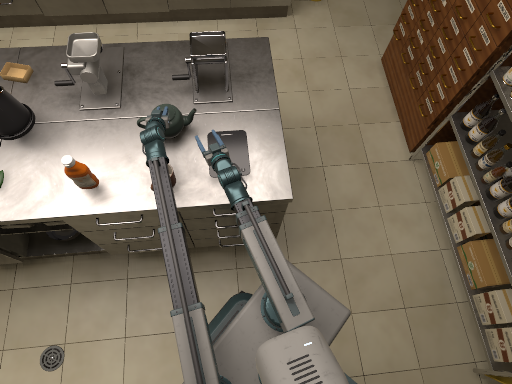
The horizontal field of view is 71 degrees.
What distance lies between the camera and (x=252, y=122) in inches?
62.65

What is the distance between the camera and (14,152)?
1.483 m

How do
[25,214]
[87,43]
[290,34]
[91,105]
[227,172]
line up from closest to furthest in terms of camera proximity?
[227,172], [25,214], [87,43], [91,105], [290,34]

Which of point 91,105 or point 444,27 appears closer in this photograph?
point 91,105

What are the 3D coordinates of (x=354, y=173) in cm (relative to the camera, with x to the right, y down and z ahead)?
(69.3, -13.0, 250.5)

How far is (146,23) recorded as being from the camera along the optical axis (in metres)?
2.985

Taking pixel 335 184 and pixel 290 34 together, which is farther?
pixel 290 34

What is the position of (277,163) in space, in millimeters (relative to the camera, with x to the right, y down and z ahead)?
(91, -121, 1515)

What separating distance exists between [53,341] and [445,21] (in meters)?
2.869

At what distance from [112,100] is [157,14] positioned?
170.9 centimetres

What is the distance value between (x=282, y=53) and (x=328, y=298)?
2.306 meters

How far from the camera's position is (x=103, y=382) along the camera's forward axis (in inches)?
76.12

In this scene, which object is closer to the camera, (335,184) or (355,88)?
(335,184)

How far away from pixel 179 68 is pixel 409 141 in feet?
5.688

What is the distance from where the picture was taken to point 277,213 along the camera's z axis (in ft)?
5.487

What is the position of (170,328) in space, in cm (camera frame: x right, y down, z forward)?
(-49.3, 78.7, 205.5)

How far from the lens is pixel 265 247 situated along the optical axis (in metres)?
1.018

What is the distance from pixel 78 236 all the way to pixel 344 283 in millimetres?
1617

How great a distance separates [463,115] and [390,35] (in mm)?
1331

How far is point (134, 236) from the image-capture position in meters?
1.774

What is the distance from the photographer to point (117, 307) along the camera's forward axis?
2088mm

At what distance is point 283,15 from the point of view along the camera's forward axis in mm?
3063

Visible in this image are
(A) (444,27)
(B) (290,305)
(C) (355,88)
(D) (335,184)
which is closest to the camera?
(B) (290,305)
